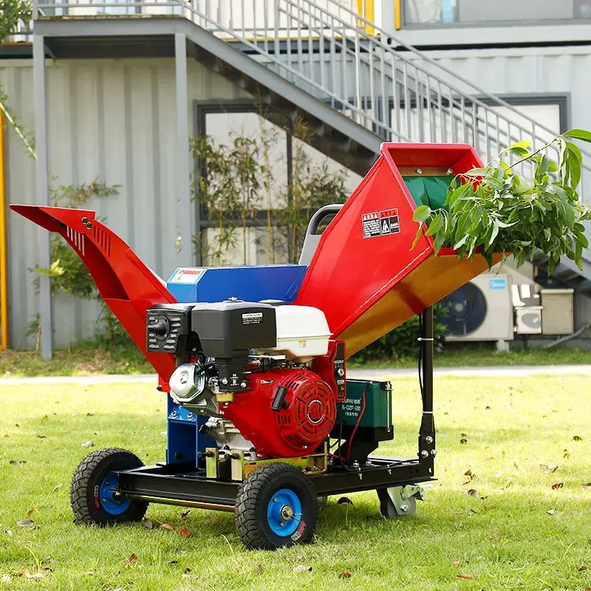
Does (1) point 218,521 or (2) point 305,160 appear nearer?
(1) point 218,521

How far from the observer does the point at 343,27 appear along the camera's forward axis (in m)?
14.2

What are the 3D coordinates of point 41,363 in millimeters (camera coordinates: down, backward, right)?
(948, -14641, -3519)

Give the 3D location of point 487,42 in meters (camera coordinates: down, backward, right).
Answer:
(-3.89, -16.23, 2.95)

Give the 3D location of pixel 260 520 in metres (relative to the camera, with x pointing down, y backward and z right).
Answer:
(1.06, -4.98, -0.17)

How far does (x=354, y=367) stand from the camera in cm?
1441

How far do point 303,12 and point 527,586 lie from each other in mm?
11075

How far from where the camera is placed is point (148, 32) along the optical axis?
14.6 meters

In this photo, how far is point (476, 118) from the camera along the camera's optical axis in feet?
48.1

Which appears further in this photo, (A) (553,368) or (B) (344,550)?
(A) (553,368)

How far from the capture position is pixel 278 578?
4.56 meters

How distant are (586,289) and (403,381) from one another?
4534 millimetres

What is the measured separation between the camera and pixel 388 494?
5.84 metres

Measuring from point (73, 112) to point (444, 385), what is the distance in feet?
25.3

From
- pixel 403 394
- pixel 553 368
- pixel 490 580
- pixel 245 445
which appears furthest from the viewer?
pixel 553 368

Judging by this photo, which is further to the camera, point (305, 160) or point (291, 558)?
point (305, 160)

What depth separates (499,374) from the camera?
43.3 feet

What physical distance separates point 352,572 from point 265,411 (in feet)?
3.05

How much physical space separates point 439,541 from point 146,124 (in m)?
12.2

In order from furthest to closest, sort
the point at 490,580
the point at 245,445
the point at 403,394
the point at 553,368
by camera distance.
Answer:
the point at 553,368 > the point at 403,394 > the point at 245,445 > the point at 490,580

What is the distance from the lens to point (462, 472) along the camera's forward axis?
23.2 feet

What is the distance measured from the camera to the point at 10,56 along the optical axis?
16188mm

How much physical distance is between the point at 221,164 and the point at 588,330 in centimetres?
626
